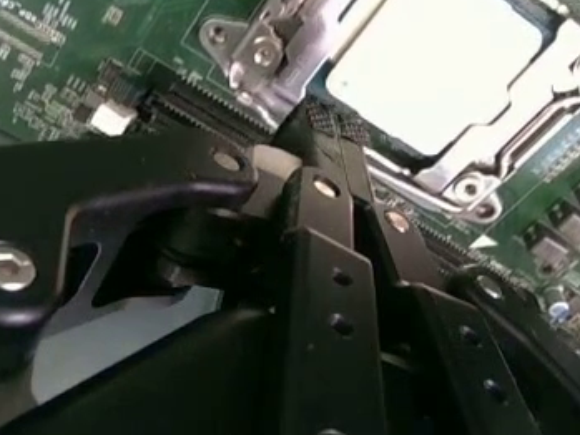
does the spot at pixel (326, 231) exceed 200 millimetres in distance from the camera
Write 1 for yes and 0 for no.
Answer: 0
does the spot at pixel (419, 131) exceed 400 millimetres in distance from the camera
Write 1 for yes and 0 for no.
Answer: 0
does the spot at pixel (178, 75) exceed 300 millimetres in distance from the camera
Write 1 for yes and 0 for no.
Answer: 0
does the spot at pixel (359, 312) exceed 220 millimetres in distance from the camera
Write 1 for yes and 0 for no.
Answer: 0
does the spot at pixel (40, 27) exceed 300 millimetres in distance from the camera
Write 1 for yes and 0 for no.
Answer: 0
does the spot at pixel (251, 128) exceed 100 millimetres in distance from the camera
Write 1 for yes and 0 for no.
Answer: 1
